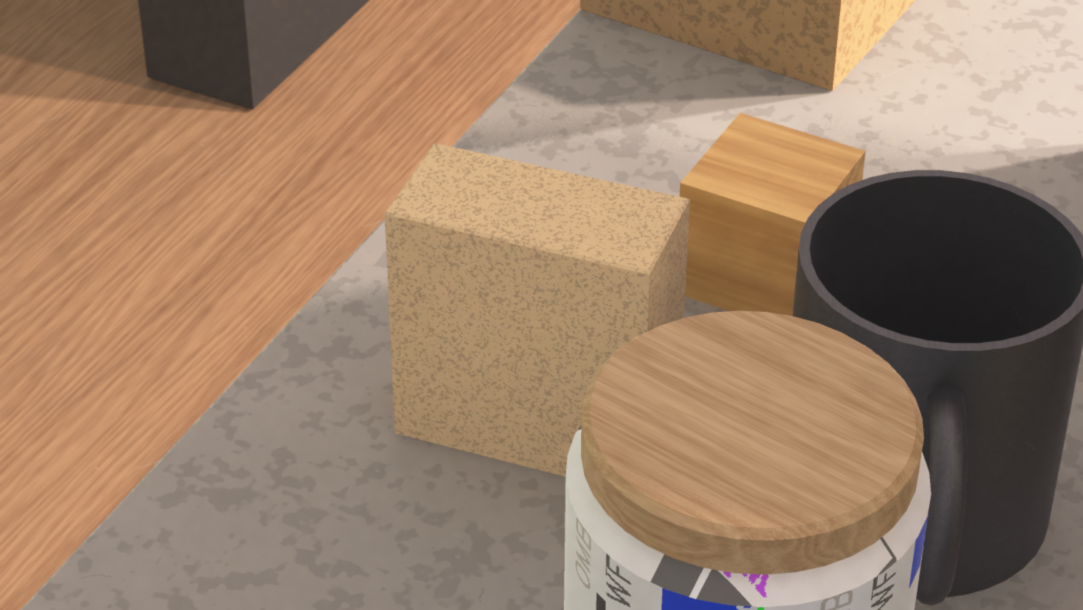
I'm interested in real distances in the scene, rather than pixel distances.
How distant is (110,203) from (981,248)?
1274 millimetres

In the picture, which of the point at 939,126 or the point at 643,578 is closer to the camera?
the point at 643,578

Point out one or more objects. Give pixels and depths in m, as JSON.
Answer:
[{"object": "mug", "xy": [966, 395], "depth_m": 0.639}, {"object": "block", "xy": [757, 211], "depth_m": 0.759}]

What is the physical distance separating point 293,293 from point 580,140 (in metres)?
0.96

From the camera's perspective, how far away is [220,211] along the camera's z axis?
187.7cm

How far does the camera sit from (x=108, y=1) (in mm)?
2116

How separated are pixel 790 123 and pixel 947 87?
0.212 feet

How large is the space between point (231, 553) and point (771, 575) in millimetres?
205

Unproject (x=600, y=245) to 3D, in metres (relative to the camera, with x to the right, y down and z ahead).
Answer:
(0.017, -0.017, 0.675)

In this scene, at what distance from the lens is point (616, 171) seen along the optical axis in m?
0.85

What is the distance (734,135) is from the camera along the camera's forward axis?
0.79 meters

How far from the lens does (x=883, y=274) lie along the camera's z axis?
71.1cm

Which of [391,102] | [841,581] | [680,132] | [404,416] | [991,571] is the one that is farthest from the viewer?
[391,102]

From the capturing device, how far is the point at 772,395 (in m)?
0.58

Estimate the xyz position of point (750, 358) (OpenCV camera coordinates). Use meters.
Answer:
(0.052, 0.013, 0.592)

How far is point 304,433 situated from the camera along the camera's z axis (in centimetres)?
74.2

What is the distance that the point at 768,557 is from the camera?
54.9 cm

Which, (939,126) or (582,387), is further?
(939,126)
